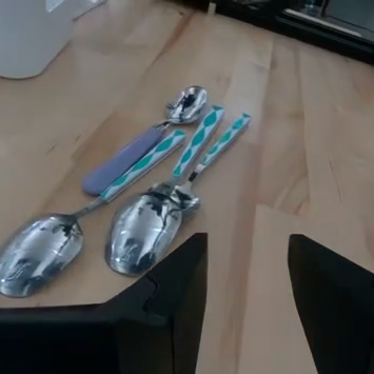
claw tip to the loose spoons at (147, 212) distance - 5 inches.
